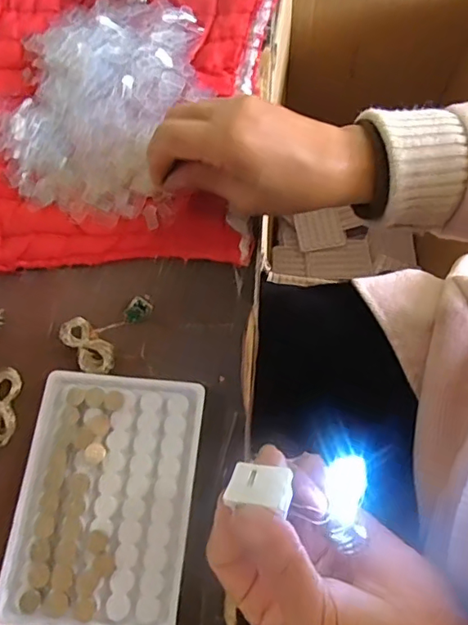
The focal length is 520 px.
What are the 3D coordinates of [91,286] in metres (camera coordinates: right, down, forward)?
(-0.093, -0.018, 0.348)

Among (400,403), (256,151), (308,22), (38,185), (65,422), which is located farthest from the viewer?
(308,22)

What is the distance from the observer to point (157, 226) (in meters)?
0.351

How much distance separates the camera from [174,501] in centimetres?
30.9

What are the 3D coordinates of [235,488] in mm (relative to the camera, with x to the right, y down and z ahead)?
(1, 76, 236)

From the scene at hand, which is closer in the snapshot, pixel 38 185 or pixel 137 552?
pixel 137 552

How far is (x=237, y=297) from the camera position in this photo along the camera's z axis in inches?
13.50

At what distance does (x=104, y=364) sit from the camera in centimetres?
33.1

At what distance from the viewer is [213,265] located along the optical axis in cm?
34.8

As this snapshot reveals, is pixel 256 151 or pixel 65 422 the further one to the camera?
pixel 65 422

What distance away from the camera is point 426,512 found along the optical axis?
13.79 inches

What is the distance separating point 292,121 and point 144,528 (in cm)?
24.7

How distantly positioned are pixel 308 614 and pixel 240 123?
23.7 cm

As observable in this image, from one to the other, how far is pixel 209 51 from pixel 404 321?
0.278 m

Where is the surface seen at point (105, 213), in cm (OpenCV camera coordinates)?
(-8.8, -6.9, 35.8)

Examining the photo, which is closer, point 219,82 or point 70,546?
point 70,546

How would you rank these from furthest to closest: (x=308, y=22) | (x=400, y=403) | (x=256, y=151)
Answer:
(x=308, y=22), (x=400, y=403), (x=256, y=151)

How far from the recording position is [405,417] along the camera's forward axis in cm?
45.0

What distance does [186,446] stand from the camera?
12.43 inches

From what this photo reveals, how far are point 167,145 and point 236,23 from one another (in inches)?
6.85

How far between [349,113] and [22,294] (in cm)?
77.9

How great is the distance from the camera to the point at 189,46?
390mm

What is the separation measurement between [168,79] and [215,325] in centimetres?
19.0
